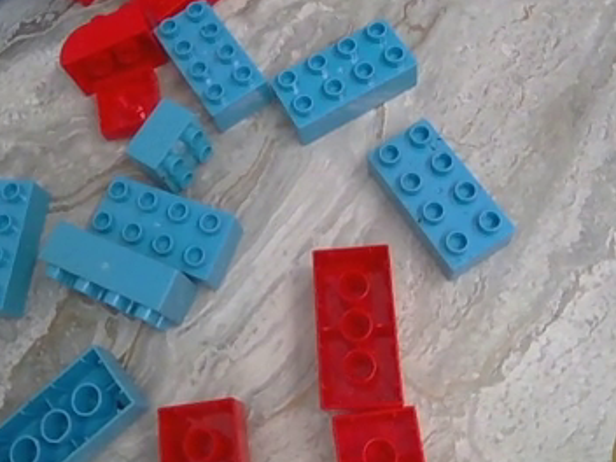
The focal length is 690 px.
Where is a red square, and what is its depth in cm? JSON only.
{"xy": [203, 438], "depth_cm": 26.8}
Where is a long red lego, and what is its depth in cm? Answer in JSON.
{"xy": [354, 298], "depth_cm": 27.7}
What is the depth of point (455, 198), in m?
0.287
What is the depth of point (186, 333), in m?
0.306
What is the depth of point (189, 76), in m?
0.335
